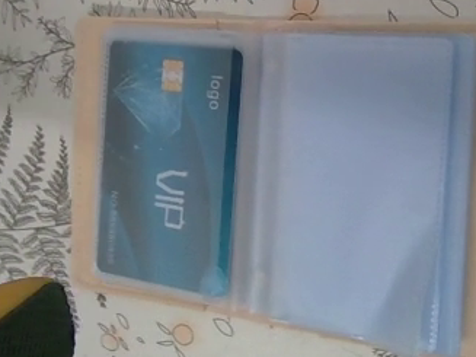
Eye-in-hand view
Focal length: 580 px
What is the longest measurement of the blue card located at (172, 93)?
3.4 inches, roughly.
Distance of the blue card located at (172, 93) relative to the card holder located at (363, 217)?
3.1 inches
